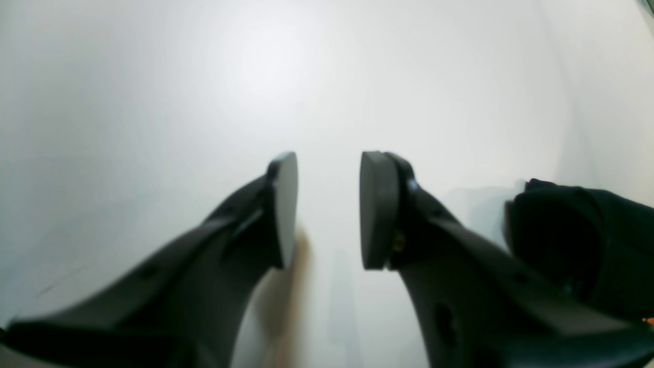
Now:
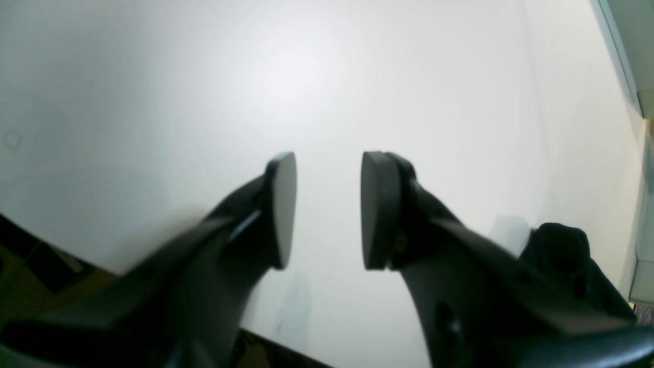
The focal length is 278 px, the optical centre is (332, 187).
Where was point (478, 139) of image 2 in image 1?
[459, 70]
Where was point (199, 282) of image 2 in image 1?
on the gripper
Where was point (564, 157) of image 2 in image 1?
[594, 70]
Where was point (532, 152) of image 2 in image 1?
[545, 72]
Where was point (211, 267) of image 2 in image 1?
on the gripper
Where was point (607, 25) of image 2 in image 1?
out of view
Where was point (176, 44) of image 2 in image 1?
out of view
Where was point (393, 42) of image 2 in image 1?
out of view
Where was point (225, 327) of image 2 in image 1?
on the gripper
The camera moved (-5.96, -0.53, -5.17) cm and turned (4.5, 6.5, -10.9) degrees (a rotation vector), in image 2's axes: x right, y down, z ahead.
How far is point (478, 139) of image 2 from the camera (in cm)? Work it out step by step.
In image 1: (459, 70)
Lens distortion: small
Corrected for the turn = (459, 70) rotated by (-4.5, -6.5, 10.9) degrees = (436, 121)
Disparity in x = 436 - 478 = -42 px
Pixels from centre = 436 - 332 = 104 px
Depth = (focal length · move right - pixels from centre · move ahead) / disparity = (278 · (-5.96) - 104 · (-5.17)) / (-42) = (-1656.88 - (-537.68)) / (-42) = -1119.2 / (-42) = 26.6 cm
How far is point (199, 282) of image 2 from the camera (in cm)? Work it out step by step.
In image 1: it moves with the camera, so can't triangulate
Estimated depth ≈ 6.2 cm
